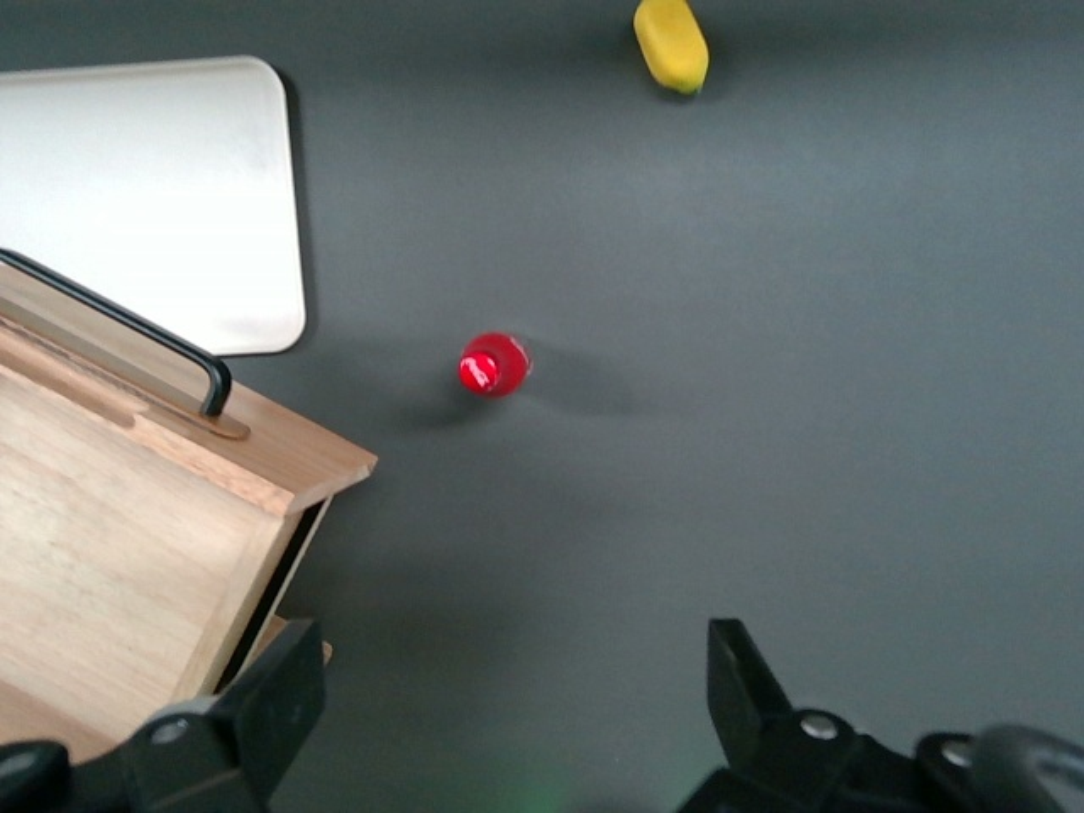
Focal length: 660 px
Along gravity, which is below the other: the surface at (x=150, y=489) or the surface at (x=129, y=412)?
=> the surface at (x=150, y=489)
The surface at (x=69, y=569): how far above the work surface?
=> 0.213 meters
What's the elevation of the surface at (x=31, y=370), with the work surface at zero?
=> 0.298 meters
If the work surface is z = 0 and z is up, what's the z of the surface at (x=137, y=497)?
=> 0.213 meters
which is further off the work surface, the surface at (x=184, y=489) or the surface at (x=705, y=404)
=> the surface at (x=184, y=489)
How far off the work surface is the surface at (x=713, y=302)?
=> 0.000 meters
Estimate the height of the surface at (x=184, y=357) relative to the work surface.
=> 0.270 meters
